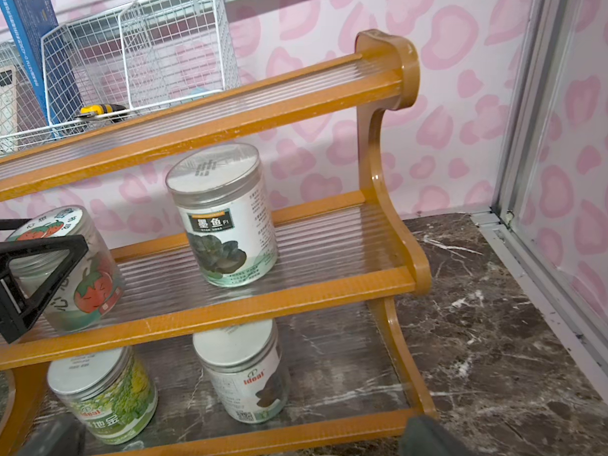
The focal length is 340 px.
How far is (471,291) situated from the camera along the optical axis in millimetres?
489

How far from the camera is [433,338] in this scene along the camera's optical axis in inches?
17.27

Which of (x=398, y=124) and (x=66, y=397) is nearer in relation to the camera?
(x=66, y=397)

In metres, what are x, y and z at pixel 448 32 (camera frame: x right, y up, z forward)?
(0.189, 0.248, 0.524)

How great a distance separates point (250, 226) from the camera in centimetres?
28.5

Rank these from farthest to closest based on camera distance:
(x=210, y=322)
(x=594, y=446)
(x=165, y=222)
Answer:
(x=165, y=222), (x=594, y=446), (x=210, y=322)

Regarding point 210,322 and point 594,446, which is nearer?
point 210,322

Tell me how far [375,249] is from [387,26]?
33.6cm

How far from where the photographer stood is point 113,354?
0.313 meters

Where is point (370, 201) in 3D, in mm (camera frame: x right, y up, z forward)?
(65, 24, 373)

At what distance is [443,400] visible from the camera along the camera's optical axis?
37.9 cm

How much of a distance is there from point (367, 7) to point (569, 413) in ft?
1.611

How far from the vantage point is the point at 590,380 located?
1.287 ft

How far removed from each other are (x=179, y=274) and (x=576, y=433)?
39.6cm

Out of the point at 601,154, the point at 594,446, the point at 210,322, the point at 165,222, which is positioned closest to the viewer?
the point at 210,322

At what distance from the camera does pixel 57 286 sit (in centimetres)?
23.8

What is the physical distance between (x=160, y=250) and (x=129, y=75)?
0.297m

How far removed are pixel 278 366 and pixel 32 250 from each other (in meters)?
0.243

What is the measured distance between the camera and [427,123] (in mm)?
588

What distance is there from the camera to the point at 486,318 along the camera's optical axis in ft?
1.490

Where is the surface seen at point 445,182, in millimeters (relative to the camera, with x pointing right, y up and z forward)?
(233, 70, 644)

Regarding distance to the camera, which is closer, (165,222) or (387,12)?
(387,12)

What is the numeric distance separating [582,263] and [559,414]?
240 millimetres
